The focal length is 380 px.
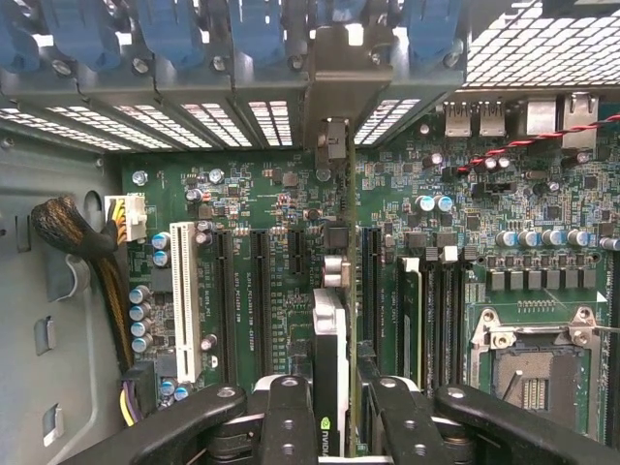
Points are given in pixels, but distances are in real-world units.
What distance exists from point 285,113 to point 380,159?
0.09 m

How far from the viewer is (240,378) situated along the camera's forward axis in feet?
0.71

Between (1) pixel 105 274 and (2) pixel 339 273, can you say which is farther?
(1) pixel 105 274

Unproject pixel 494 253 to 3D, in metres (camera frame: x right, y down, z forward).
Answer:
(0.104, 0.009, 0.214)

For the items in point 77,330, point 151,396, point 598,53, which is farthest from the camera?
point 151,396

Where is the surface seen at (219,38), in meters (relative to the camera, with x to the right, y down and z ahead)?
(-0.023, -0.051, 0.096)

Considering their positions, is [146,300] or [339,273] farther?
[146,300]

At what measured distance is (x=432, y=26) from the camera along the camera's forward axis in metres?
0.09

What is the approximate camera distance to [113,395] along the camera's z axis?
0.677ft

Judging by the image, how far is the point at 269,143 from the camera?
188 millimetres

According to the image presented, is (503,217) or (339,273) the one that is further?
(503,217)

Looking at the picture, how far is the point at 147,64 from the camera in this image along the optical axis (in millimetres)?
98

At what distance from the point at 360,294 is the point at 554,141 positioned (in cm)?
12.4

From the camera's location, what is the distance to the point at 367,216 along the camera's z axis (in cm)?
21.1

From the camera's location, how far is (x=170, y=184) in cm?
20.8

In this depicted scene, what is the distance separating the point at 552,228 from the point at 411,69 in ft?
0.54

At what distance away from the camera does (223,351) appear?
21.3 centimetres

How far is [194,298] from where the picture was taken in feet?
0.68

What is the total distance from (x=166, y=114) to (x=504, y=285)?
19.1 centimetres

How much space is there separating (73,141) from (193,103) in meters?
0.09

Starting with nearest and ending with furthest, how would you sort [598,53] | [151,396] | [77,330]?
1. [598,53]
2. [77,330]
3. [151,396]

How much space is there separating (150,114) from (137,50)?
3.1 centimetres

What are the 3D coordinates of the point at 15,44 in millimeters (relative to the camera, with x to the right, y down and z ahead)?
(-69, -45, 89)
